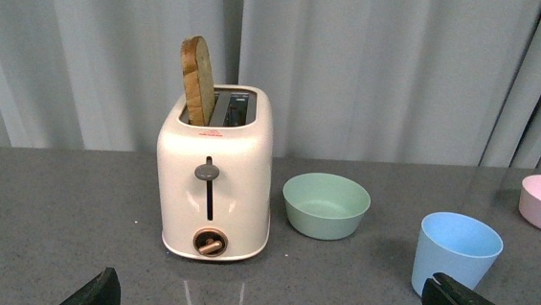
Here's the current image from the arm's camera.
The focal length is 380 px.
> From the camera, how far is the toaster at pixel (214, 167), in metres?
0.377
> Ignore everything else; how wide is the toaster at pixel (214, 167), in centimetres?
12.1
